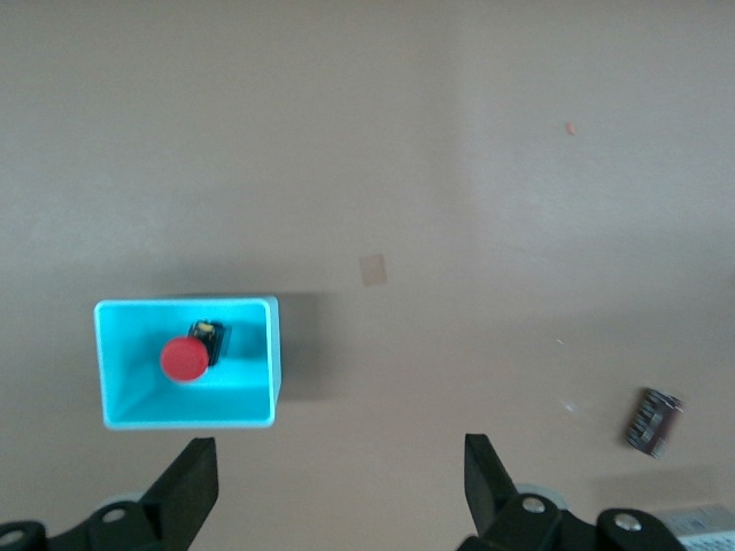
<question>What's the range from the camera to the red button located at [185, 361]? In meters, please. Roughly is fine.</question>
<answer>0.36 meters</answer>
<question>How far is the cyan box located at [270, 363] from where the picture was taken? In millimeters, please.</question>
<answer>369 millimeters</answer>
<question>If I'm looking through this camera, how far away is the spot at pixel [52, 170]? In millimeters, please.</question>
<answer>414 millimeters</answer>
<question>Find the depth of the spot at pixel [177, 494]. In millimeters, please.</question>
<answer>120 millimeters</answer>
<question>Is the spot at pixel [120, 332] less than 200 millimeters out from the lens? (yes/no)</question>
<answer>no</answer>
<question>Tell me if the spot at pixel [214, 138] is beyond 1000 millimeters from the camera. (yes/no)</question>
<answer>no</answer>
